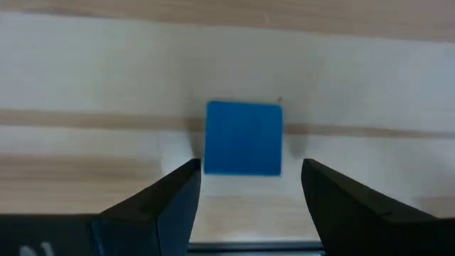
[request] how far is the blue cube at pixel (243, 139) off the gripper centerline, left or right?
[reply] Left by 0.005 m
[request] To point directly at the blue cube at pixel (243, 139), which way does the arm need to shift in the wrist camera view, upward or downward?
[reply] Up
